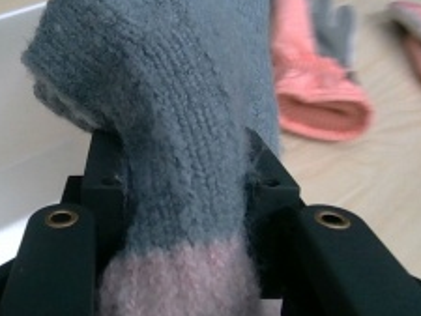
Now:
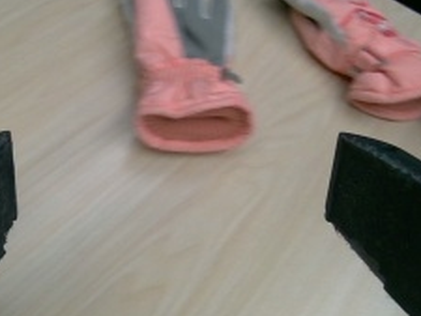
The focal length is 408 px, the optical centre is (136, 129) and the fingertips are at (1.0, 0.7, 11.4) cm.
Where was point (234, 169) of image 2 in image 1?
[342, 159]
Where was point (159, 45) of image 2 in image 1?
[296, 40]
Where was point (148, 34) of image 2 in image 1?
[287, 28]
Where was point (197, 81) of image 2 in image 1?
[328, 75]
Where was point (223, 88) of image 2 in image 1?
[350, 86]
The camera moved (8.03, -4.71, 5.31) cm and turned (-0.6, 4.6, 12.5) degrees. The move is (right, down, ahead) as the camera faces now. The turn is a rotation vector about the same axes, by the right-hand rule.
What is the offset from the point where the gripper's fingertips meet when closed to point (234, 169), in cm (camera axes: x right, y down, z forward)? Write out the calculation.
Same point in image 1: (342, 159)
Lens distortion: small
Corrected for the turn = (342, 159) rotated by (0.6, -4.6, -12.5) degrees = (304, 114)
Parallax in x = 304 - 234 = 70 px
Pixels from centre = 304 - 136 = 168 px
Depth = (focal length * move right - pixels from centre * move ahead) / parallax = (408 * 8.03 - 168 * 5.31) / 70 = (3276.24 - 892.08) / 70 = 2384.16 / 70 = 34.1 cm
Right of the camera = (x - centre x) * depth / focal length = (234 - 136) * 34.1 / 408 = 8.2 cm
Down from the camera = (y - centre y) * depth / focal length = (169 - 129) * 34.1 / 408 = 3.3 cm
From the fingertips = (right, down, depth) - fingertips = (8.2, 3.3, 34.1) - (1.0, 0.7, 11.4) = (7.2, 2.6, 22.7) cm
Between the fingers? no
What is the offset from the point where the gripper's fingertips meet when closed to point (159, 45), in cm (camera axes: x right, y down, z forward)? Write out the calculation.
Same point in image 1: (296, 40)
Lens distortion: small
Corrected for the turn = (296, 40) rotated by (0.6, -4.6, -12.5) degrees = (237, 10)
Parallax in x = 237 - 159 = 78 px
Pixels from centre = 237 - 136 = 101 px
Depth = (focal length * move right - pixels from centre * move ahead) / parallax = (408 * 8.03 - 101 * 5.31) / 78 = (3276.24 - 536.31) / 78 = 2739.93 / 78 = 35.1 cm
Right of the camera = (x - centre x) * depth / focal length = (159 - 136) * 35.1 / 408 = 2.0 cm
Down from the camera = (y - centre y) * depth / focal length = (45 - 129) * 35.1 / 408 = -7.2 cm
From the fingertips = (right, down, depth) - fingertips = (2.0, -7.2, 35.1) - (1.0, 0.7, 11.4) = (1.0, -7.9, 23.7) cm
Between the fingers? no
